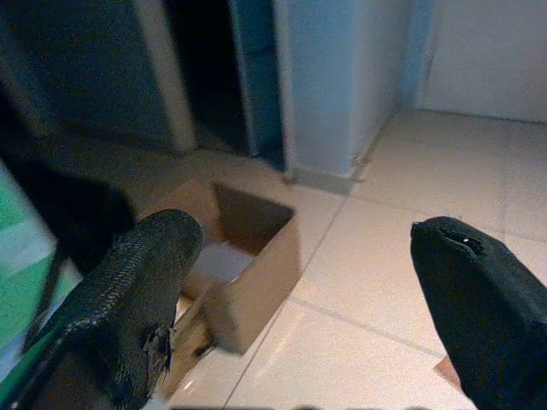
- the open cardboard box depth (from camera): 0.791 m
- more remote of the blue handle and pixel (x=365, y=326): not in this picture
- distance from camera to pixel (x=191, y=388): 0.831 m
